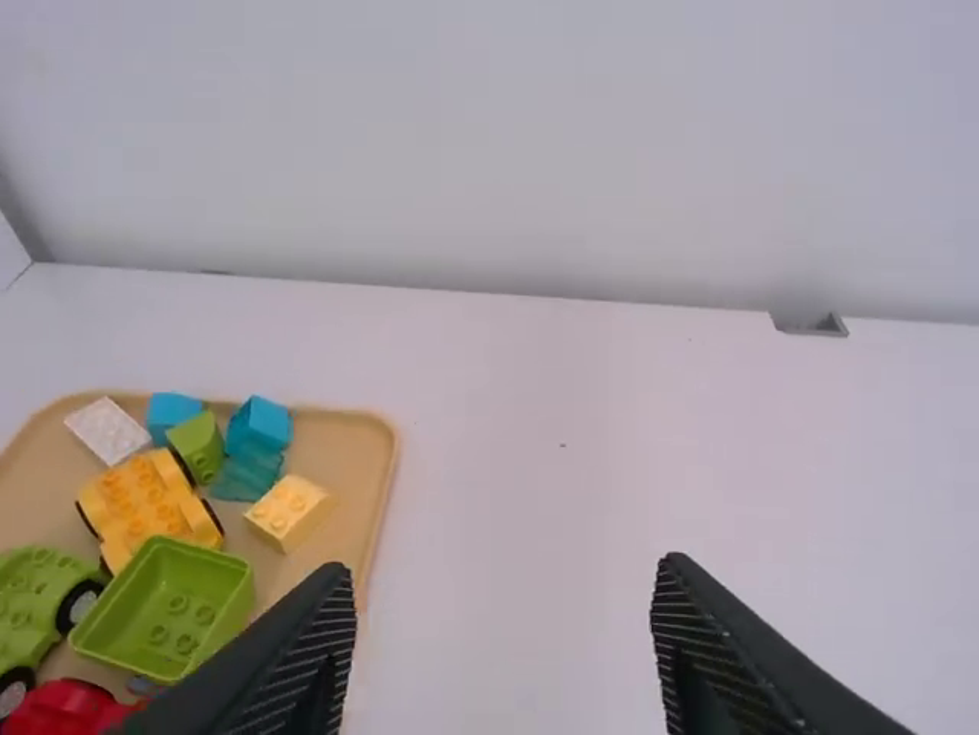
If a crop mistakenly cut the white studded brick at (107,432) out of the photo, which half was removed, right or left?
left
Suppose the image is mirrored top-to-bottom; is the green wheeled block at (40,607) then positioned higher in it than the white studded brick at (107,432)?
yes
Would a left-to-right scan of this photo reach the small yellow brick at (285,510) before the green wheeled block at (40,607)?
no
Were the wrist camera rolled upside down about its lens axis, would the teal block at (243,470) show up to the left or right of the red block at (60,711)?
left
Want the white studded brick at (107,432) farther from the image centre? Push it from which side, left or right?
right
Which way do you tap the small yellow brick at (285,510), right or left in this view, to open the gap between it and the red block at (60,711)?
right
